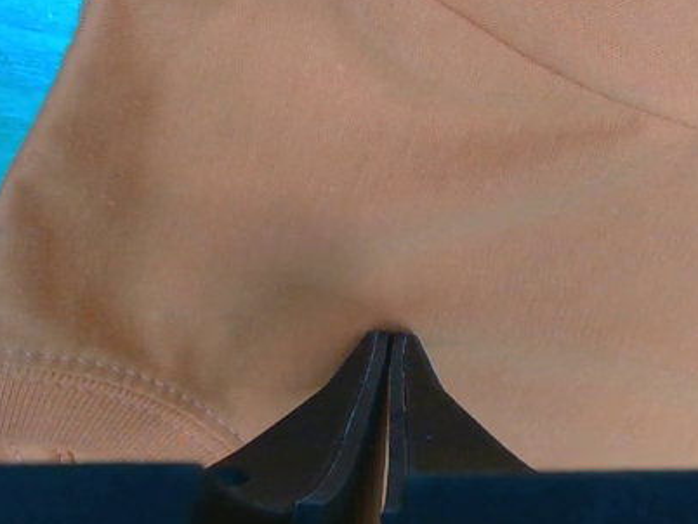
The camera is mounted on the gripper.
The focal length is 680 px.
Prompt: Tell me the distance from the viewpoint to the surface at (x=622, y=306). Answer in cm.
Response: 14 centimetres

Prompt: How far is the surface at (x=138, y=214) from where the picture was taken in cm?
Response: 14 centimetres

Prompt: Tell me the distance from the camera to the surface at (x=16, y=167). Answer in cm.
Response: 13 centimetres

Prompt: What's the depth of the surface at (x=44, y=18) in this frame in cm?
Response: 13 centimetres

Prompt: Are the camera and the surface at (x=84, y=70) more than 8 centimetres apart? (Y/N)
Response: Y

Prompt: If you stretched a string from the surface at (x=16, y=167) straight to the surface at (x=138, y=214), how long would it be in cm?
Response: 2 centimetres

